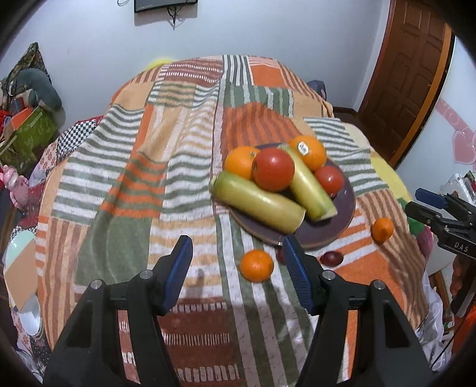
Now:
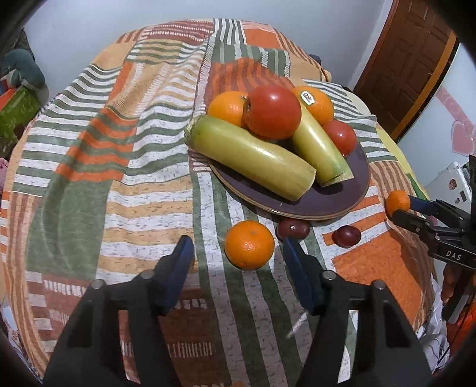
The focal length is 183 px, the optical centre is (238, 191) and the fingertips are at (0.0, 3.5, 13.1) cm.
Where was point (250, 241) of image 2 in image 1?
[257, 263]
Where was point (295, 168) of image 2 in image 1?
[289, 211]
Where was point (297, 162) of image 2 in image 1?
[291, 207]
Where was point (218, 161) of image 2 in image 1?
[234, 206]
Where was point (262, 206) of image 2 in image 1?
[266, 238]
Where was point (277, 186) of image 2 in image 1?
[276, 224]
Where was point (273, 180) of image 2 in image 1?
[274, 220]
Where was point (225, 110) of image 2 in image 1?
[238, 165]
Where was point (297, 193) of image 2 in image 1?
[291, 229]
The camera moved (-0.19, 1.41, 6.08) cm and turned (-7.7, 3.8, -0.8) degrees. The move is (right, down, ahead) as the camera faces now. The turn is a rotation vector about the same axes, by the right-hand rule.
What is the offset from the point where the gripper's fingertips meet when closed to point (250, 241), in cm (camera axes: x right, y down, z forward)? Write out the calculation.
Match in image 1: (257, 263)
Lens distortion: small
Corrected for the turn = (257, 263) rotated by (7.7, -3.8, 0.8) degrees = (243, 236)
Shift in x = 243 - 250 = -7 px, too small to triangulate
Depth ≈ 11.3 cm
Right of the camera = (x - centre x) × depth / focal length = (250 - 238) × 11.3 / 183 = 0.7 cm
Down from the camera = (y - centre y) × depth / focal length = (241 - 191) × 11.3 / 183 = 3.1 cm
From the fingertips = (right, down, depth) - fingertips = (0.7, 3.1, 11.3) - (0.0, 3.5, 13.1) = (0.7, -0.4, -1.8) cm
Would the fingertips close on that exact spot? yes
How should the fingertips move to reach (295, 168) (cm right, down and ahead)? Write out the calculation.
Match in image 1: (289, 211)
Lens distortion: small
Corrected for the turn = (289, 211) rotated by (7.7, -3.8, 0.8) degrees = (276, 187)
Shift in x = 276 - 295 = -19 px
Pixels from centre = 276 - 238 = 38 px
Depth = (focal length × move right - pixels from centre × move ahead) / shift = (183 × (-0.19) - 38 × 6.08) / (-19) = (-34.77 - 231.04) / (-19) = -265.81 / (-19) = 14.0 cm
Right of the camera ≈ 4.6 cm
Down from the camera ≈ -1.8 cm
From the fingertips = (right, down, depth) - fingertips = (4.6, -1.8, 14.0) - (0.0, 3.5, 13.1) = (4.6, -5.3, 0.9) cm
Would the fingertips close on that exact spot? no
